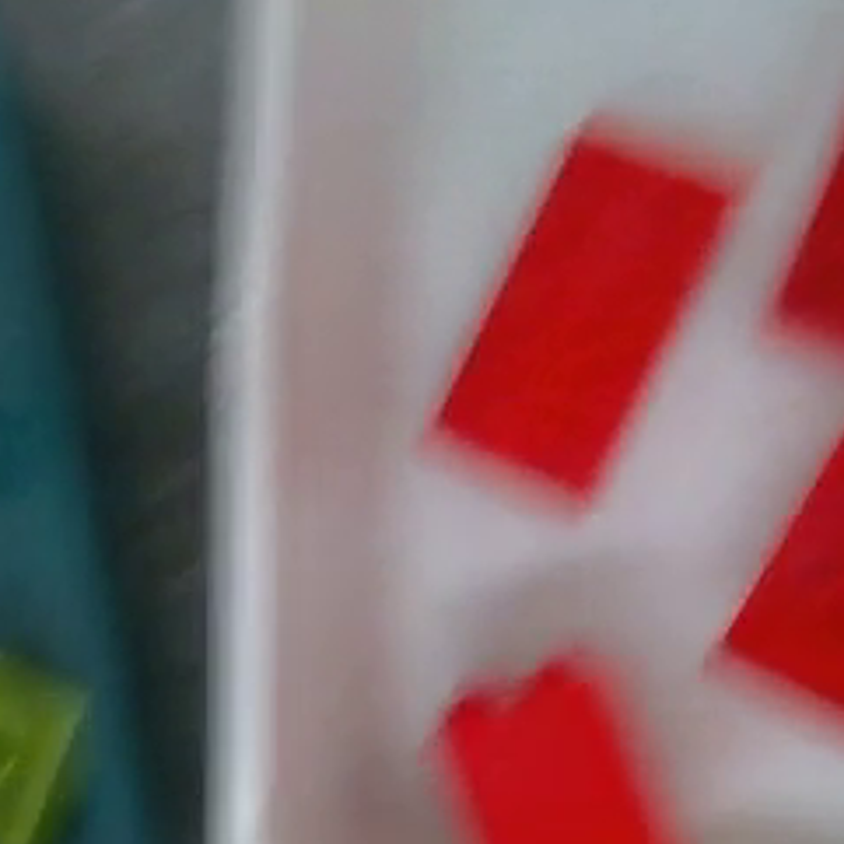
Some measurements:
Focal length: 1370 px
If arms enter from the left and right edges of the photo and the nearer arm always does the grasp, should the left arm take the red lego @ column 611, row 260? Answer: No.
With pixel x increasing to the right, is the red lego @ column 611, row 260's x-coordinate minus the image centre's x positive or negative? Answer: Positive.
